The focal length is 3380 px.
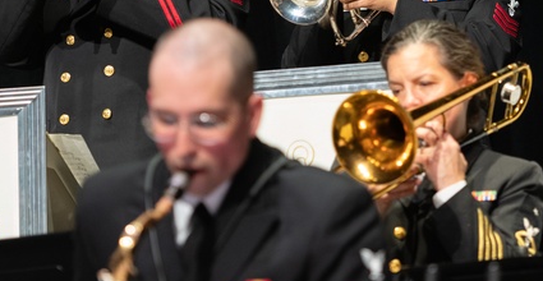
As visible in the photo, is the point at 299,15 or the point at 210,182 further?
the point at 299,15

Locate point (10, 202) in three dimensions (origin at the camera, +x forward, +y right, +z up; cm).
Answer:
(1073, -83, -20)

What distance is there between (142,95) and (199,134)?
490 cm

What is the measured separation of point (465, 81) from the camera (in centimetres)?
948

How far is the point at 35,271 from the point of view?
8146 millimetres

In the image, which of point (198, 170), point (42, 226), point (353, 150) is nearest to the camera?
point (198, 170)

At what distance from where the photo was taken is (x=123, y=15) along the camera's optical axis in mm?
11030

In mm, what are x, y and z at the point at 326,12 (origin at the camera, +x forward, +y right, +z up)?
(11199, 182, 425)

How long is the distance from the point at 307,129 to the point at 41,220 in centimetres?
88

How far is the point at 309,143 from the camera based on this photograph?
10383 mm

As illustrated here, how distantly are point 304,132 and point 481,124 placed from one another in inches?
34.0

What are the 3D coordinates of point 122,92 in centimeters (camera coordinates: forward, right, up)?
(1126, -50, 16)

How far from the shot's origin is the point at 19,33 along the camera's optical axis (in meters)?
11.4

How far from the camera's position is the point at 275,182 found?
671cm

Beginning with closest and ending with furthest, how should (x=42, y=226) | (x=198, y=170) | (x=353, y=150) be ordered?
(x=198, y=170), (x=353, y=150), (x=42, y=226)

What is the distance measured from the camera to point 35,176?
10621mm

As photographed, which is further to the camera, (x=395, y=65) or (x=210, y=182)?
(x=395, y=65)

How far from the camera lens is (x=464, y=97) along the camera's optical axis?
9185mm

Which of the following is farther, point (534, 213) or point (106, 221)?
point (534, 213)

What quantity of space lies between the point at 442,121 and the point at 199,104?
2878 millimetres

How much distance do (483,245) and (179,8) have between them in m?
2.50

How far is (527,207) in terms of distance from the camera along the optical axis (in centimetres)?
922

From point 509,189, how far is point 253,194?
8.95 feet
